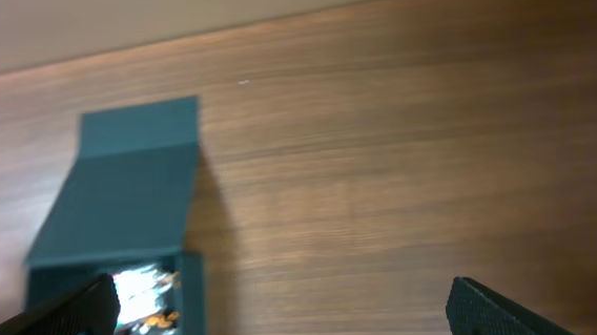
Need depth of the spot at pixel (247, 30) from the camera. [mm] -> 559
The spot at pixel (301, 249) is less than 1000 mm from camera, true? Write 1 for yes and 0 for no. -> 1
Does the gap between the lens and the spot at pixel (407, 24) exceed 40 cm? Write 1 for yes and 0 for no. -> 1
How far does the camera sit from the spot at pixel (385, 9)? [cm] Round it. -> 55
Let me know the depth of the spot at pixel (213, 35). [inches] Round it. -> 22
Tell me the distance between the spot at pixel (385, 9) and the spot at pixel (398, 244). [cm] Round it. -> 37
